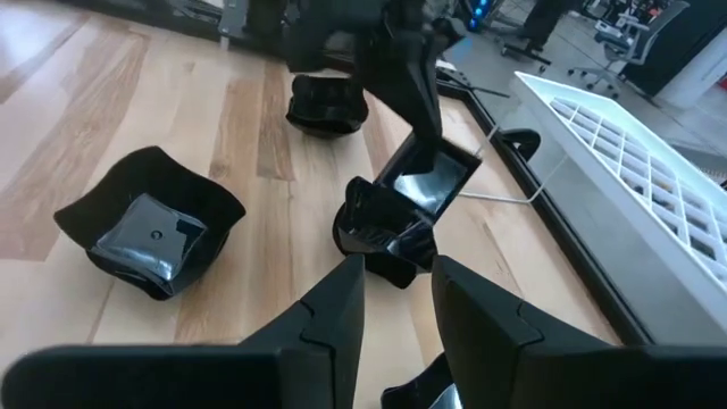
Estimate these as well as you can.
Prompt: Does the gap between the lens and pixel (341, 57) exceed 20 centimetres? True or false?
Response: True

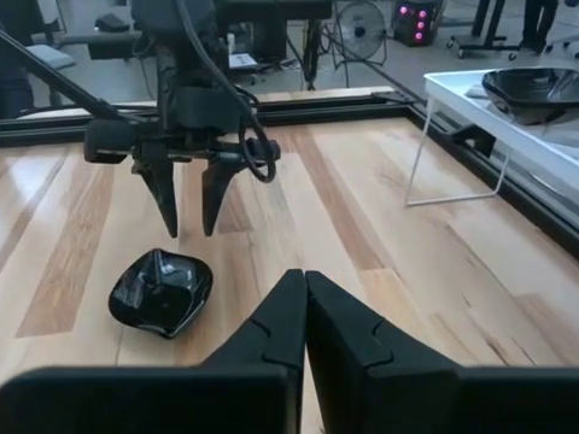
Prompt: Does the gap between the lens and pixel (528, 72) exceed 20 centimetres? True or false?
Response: True

